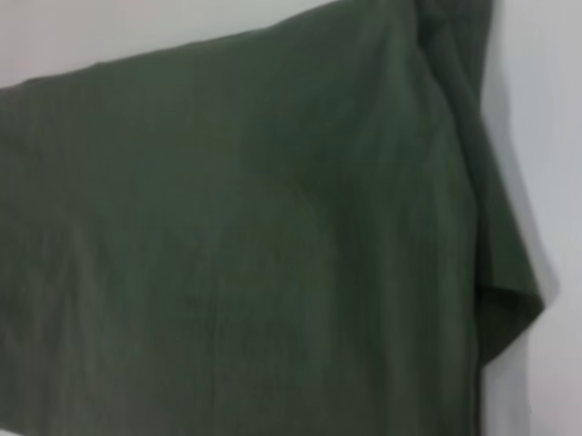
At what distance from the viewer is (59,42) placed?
0.42 metres

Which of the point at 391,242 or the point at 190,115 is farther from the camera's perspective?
the point at 190,115

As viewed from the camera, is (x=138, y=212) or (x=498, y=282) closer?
(x=498, y=282)

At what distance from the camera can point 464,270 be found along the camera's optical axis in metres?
0.24

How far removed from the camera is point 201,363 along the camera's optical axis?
0.29m

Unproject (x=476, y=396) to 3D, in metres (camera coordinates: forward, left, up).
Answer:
(0.231, -0.075, -0.073)

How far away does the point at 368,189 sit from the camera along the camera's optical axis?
26.4 centimetres

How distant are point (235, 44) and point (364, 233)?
14.4 cm

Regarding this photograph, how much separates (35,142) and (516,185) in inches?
12.98

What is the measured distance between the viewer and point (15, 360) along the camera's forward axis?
1.177ft

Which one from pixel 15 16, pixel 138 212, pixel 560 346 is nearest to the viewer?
pixel 560 346

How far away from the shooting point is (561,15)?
0.24 meters

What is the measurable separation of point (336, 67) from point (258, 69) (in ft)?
0.16

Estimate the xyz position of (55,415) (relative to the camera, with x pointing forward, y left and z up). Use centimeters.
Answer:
(33.1, 14.3, -11.6)

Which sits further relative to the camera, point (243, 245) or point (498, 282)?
point (243, 245)

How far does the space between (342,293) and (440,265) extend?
47 mm

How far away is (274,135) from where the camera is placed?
296 mm

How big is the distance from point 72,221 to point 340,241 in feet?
0.64

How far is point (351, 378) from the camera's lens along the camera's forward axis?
24.8 centimetres

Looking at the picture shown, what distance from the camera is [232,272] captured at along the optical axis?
292 millimetres

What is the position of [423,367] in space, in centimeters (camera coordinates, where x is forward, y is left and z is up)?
(23.6, -5.4, -6.3)

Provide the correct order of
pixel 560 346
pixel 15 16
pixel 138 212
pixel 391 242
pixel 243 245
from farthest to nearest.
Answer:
pixel 15 16, pixel 138 212, pixel 243 245, pixel 391 242, pixel 560 346

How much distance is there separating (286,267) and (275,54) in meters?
0.12
